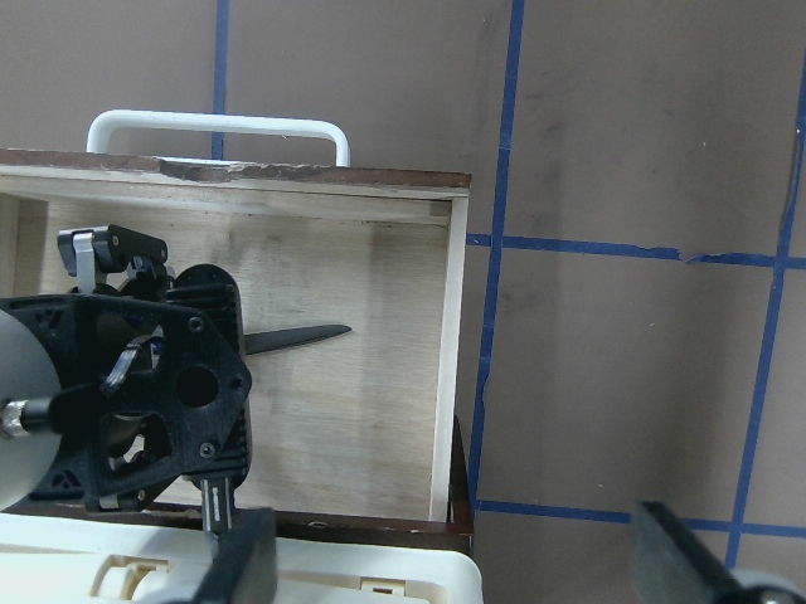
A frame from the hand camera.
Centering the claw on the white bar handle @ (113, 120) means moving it 0.198 meters to the left and 0.154 meters up.
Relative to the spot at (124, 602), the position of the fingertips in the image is higher.
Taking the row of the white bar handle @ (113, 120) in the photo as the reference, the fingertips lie below it.
